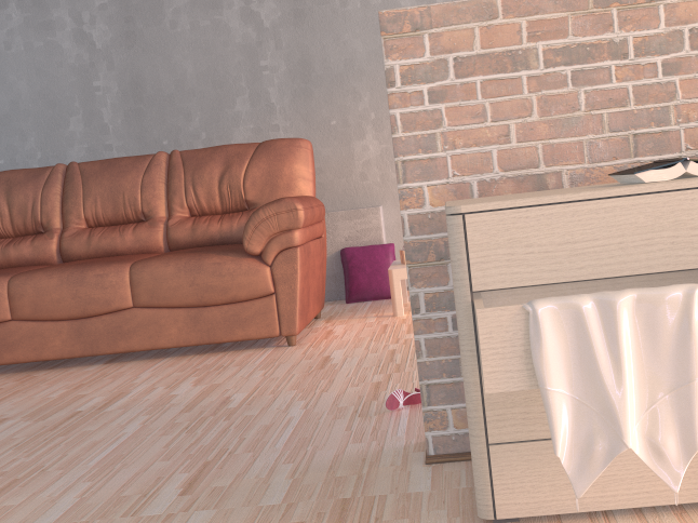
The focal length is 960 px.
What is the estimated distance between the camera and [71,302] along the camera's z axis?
4282 millimetres

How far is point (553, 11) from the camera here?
213cm

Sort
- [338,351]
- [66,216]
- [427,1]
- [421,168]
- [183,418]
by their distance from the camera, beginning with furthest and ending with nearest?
[427,1]
[66,216]
[338,351]
[183,418]
[421,168]

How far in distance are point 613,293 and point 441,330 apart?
75 cm

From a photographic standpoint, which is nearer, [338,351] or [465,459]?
[465,459]

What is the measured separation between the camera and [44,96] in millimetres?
6028

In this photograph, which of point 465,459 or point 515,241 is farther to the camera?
point 465,459

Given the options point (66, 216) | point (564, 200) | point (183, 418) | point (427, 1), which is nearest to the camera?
point (564, 200)

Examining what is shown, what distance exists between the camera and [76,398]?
3626 millimetres

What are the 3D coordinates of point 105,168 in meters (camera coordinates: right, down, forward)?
(-1.27, -0.49, 5.05)

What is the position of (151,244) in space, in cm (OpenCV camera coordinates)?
(-99, -8, 485)

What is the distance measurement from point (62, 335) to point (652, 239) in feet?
10.5

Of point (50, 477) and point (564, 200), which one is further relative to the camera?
point (50, 477)

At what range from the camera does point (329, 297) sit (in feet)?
18.9

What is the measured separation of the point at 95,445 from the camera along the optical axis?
2.84 meters

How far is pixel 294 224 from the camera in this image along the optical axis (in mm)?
4166

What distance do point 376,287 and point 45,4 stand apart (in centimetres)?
270

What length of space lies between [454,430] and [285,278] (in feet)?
6.71

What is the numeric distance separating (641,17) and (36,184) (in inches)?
147

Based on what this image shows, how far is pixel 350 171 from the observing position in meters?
5.87

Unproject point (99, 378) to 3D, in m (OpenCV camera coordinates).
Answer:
(-1.03, 0.48, 3.99)

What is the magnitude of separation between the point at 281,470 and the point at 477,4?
3.92 feet

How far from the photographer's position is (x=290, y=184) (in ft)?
16.0
